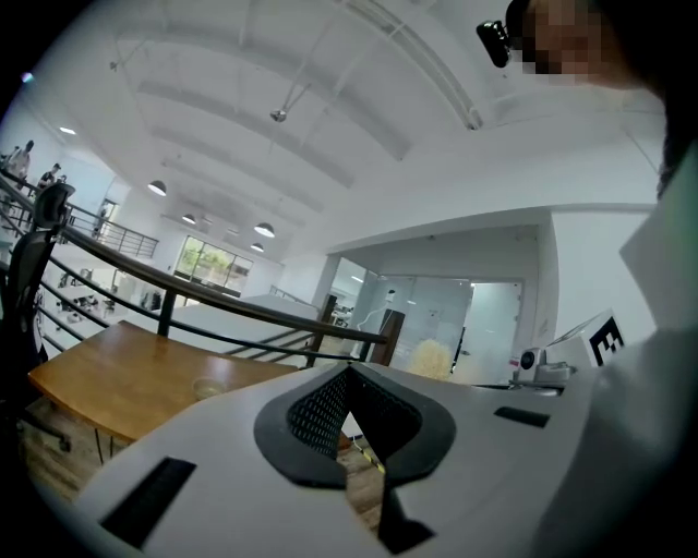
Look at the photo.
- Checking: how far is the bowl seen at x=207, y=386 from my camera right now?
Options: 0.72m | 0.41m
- 0.41m
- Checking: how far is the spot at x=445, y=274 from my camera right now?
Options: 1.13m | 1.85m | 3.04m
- 3.04m
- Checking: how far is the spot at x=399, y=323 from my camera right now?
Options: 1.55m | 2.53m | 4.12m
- 1.55m
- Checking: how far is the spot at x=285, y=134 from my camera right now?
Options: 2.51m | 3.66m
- 2.51m
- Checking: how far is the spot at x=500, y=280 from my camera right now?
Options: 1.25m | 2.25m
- 2.25m
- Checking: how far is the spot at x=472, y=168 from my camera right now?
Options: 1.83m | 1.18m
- 1.18m
